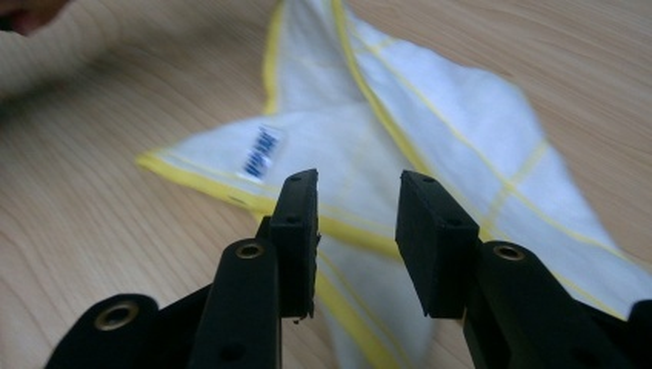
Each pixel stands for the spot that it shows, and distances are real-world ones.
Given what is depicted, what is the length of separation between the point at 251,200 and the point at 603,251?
0.167m

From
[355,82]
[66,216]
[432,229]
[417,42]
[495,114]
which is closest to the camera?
[432,229]

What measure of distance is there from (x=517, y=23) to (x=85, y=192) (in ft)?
1.000

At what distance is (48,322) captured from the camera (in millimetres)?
137

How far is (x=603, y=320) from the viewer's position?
0.200 ft

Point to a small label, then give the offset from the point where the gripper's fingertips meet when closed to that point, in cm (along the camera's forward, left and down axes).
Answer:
(262, 152), offset (7.0, 4.3, -2.4)

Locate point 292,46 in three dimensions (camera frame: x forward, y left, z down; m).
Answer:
(0.232, 0.023, -0.096)

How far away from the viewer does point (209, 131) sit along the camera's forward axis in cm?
19.1

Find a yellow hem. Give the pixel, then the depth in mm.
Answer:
(346, 226), 160 mm

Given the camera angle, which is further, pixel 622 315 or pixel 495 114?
pixel 495 114

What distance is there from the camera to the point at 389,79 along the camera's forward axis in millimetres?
205

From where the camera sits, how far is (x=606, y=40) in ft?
0.778

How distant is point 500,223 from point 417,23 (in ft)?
0.538

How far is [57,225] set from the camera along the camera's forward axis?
160 millimetres

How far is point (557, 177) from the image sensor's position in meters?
0.174

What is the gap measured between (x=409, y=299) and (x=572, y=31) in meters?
0.239

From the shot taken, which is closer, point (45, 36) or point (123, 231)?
point (123, 231)

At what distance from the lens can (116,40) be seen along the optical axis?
23.7 cm

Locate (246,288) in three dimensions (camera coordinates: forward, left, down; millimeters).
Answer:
(60, 14, 19)
